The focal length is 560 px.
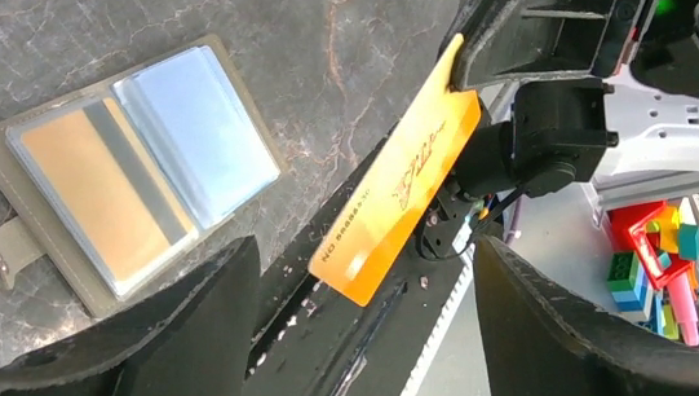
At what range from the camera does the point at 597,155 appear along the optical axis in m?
0.426

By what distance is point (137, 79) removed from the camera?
1.027ft

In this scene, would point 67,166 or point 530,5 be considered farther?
point 67,166

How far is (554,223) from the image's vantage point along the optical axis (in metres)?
0.688

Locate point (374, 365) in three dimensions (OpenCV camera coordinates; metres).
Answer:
(0.018, 0.122, 0.411)

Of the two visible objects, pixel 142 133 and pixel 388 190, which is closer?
pixel 388 190

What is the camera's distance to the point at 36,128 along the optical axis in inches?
10.79

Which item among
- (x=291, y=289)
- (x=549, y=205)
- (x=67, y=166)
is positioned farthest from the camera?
(x=549, y=205)

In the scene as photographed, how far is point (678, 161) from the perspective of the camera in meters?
0.429

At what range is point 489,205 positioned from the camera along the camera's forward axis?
0.580m

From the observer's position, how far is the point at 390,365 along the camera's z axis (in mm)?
423

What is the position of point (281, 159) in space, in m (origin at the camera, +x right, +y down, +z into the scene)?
(-0.047, -0.026, 0.388)

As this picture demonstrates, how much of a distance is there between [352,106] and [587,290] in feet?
1.456

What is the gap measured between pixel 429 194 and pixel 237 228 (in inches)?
7.62

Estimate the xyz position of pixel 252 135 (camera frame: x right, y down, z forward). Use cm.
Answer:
(-6.2, -4.1, 36.3)

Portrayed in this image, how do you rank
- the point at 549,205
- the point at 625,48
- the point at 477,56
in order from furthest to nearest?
the point at 549,205 > the point at 625,48 > the point at 477,56

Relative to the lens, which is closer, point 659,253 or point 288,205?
point 288,205

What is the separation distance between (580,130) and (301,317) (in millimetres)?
253

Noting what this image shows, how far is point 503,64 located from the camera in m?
0.188

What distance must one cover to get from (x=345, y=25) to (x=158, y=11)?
0.571ft

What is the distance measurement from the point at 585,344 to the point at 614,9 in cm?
17.3

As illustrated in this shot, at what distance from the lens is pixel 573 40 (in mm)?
215
